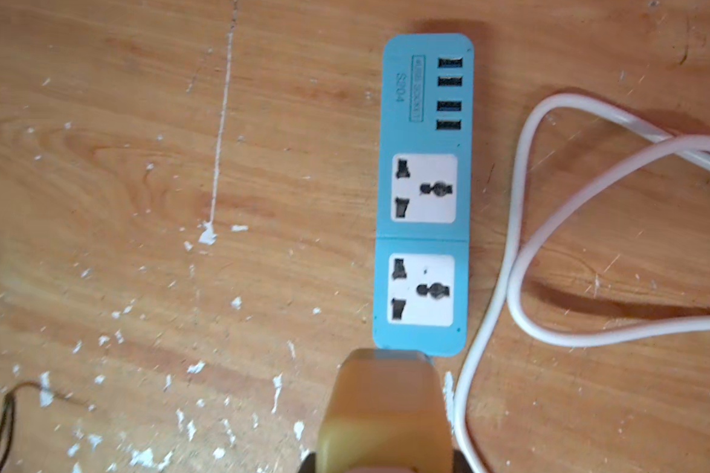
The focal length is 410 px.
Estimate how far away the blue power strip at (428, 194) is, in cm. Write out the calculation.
True size: about 4.8 cm
Edges: (378, 193), (470, 195)
Size in pixels = sqrt((470 - 378)^2 + (195 - 193)^2) = 92 px
Distance = focal length * true size / size in pixels = 410 * 4.8 / 92 = 21.4 cm
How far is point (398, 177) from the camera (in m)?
0.21
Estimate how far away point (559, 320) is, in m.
0.23
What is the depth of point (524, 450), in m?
0.23
